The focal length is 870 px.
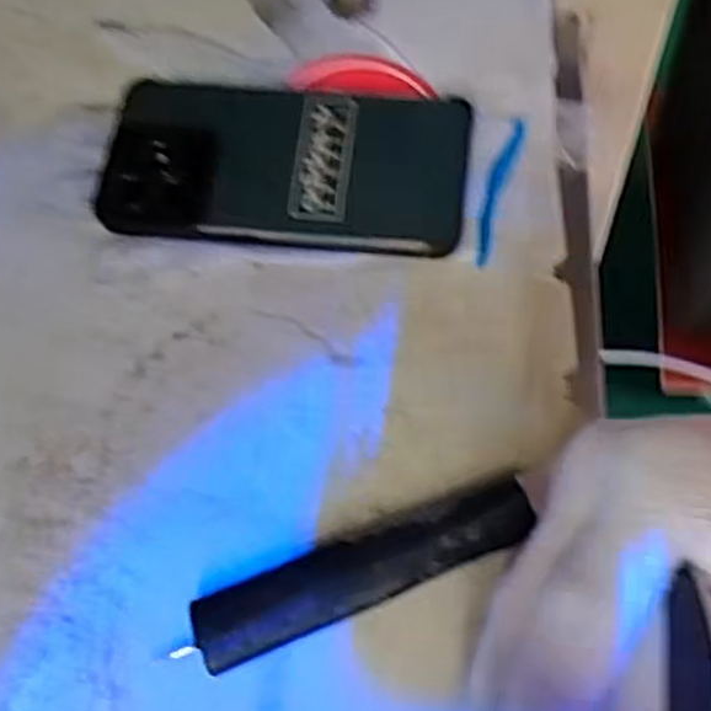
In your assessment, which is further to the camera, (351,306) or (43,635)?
(351,306)

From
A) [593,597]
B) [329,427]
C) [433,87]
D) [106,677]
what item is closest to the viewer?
[593,597]

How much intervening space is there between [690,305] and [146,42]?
2.368 feet

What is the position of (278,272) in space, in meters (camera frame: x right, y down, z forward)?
(-0.034, -0.037, 0.389)

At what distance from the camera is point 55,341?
0.38 m

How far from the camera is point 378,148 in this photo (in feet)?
1.28

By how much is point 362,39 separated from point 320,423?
0.595 ft

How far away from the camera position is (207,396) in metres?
0.37

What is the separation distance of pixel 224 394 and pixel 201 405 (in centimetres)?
1.1

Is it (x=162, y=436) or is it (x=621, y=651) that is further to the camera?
(x=162, y=436)

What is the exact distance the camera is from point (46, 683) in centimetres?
32.7

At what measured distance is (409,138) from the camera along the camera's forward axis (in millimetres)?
391

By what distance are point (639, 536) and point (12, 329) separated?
28.0cm

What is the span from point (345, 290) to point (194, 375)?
0.07m

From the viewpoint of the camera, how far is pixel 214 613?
324mm

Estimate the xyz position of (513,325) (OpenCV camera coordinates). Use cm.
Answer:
(6.8, -1.3, 37.0)

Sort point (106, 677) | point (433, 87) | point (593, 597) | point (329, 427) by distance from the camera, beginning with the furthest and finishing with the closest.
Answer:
point (433, 87)
point (329, 427)
point (106, 677)
point (593, 597)

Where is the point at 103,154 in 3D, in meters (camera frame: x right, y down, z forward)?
(-0.119, -0.096, 0.419)

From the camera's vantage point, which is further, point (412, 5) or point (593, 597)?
point (412, 5)

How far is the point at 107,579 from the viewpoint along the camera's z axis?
34.1 cm

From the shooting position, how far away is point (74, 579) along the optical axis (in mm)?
343

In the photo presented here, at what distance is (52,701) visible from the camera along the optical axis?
32.4cm

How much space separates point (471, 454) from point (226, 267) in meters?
0.14
